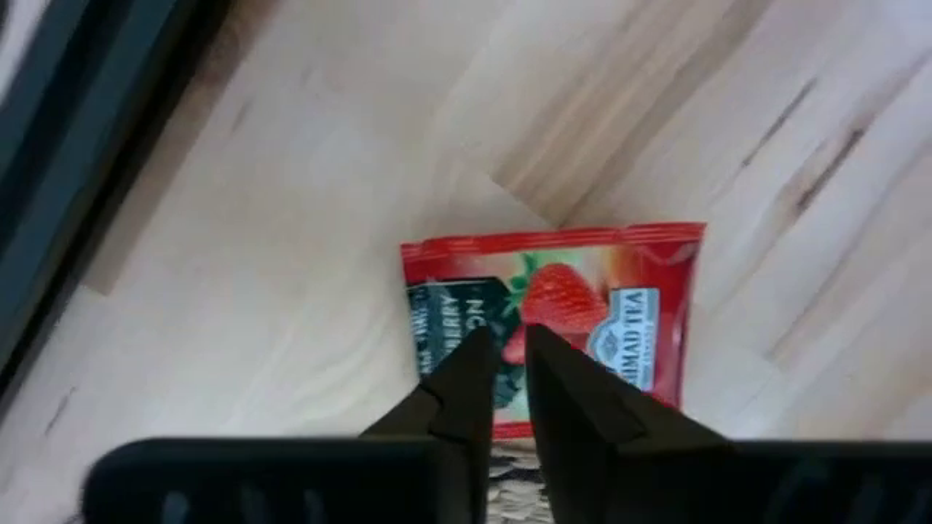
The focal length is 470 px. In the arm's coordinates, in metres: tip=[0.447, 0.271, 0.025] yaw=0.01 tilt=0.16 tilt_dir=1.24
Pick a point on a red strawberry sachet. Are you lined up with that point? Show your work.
Red strawberry sachet: pixel (597, 283)
Where the gripper would land: (500, 318)
Offset right in the picture ~ 0.022 m
Offset up in the picture ~ 0.014 m
Picture right, in the arm's axes = (cos(yaw), sin(yaw)) = (cos(0.01), sin(0.01)) = (1.000, 0.010)
Picture up, in the arm's axes = (-sin(yaw), cos(yaw)) = (-0.010, 1.000)
Move = offset right * picture right + offset up * picture up = 0.022 * (1.000, 0.010) + 0.014 * (-0.010, 1.000) = (0.022, 0.014) m
New position = tip + move = (0.447, 0.271) + (0.022, 0.014) = (0.469, 0.285) m
Length of the move = sqrt(0.022**2 + 0.014**2) = 0.026 m
Lined up (within 0.02 m)? 0.026 >= 0.02, so no
